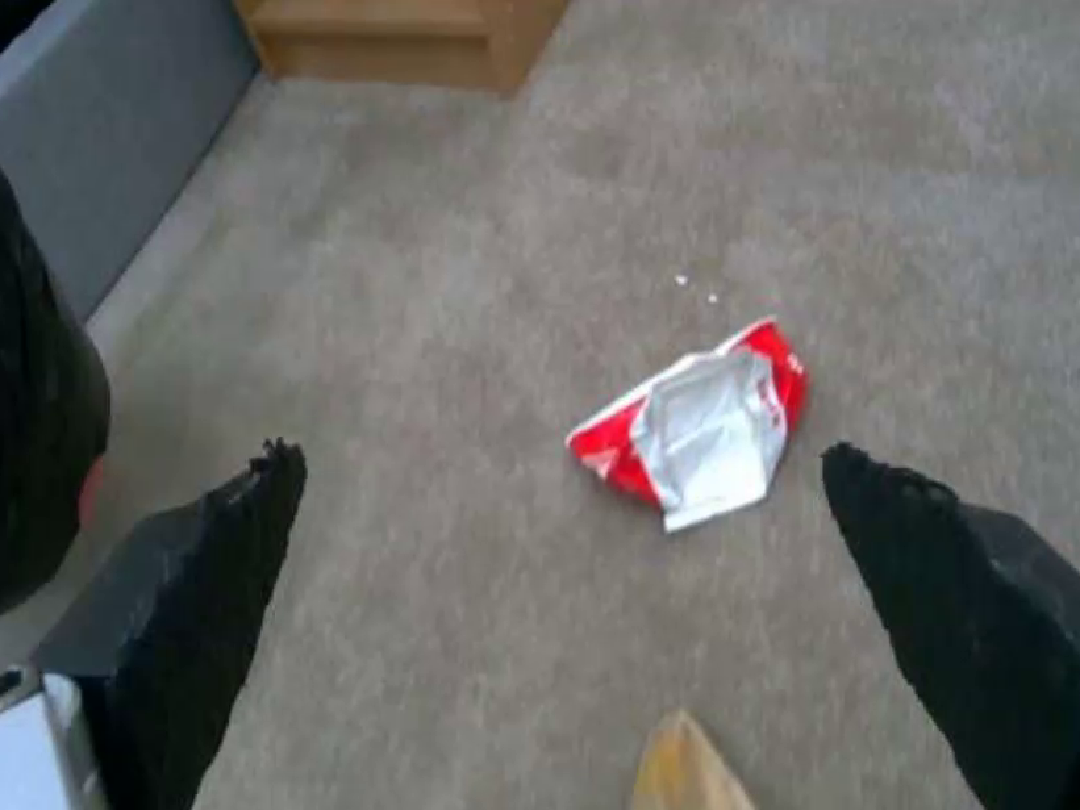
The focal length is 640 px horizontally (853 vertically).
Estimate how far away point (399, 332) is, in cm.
59.1
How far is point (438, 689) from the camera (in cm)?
42.3
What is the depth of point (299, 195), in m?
0.743
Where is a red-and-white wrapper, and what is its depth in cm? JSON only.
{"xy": [691, 443], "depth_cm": 41.7}
